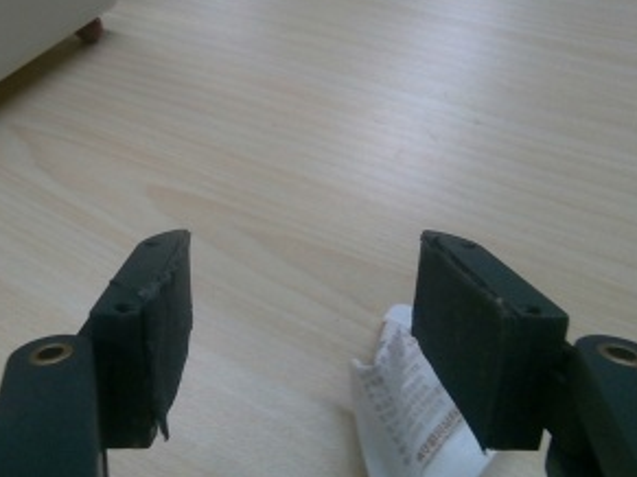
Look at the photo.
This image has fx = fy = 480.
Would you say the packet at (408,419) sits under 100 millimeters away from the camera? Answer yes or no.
no
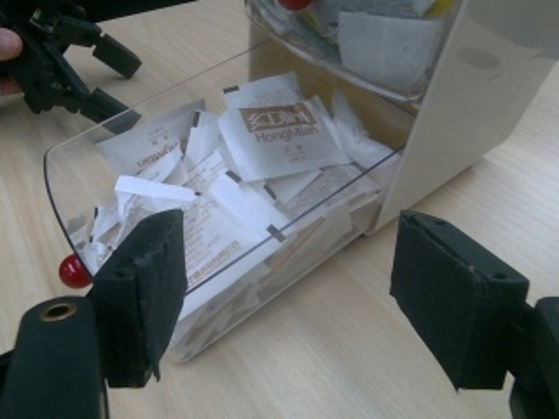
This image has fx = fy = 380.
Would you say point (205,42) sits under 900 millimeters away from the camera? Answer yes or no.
yes
